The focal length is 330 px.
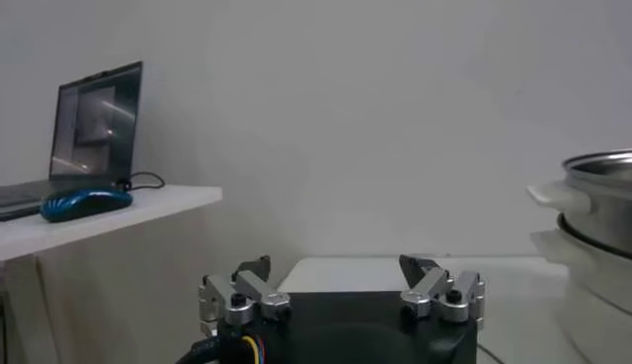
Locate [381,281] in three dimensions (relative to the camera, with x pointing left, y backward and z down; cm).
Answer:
(-11.7, -60.8, 18.0)

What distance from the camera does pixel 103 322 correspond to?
0.977 metres

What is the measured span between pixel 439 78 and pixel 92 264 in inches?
41.45

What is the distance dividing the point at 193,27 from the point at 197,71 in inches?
3.87

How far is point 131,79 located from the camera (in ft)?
2.171

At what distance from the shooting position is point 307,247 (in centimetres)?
76.8

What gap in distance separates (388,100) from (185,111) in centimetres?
48.3

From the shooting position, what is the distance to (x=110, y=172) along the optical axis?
2.170 feet

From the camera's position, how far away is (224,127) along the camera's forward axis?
0.766 meters

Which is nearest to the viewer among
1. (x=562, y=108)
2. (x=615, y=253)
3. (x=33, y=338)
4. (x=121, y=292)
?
(x=615, y=253)

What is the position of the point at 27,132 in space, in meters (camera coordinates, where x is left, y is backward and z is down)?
(0.836, -0.919, -0.151)

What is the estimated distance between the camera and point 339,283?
0.614m

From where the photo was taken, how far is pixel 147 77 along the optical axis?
79.4 cm

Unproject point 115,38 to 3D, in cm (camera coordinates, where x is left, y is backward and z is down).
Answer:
(50.6, -79.6, -36.3)

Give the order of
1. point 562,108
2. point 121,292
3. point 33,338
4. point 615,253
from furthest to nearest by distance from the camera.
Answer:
point 121,292, point 33,338, point 562,108, point 615,253

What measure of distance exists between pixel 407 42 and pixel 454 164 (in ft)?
0.857

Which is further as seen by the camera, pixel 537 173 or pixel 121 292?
pixel 121 292

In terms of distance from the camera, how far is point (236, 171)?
0.779 meters

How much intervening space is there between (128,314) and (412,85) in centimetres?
98.8

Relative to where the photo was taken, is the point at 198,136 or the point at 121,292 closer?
the point at 198,136

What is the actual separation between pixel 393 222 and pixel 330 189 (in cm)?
15.6

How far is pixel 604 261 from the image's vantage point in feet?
1.016

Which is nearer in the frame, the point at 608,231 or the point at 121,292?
the point at 608,231
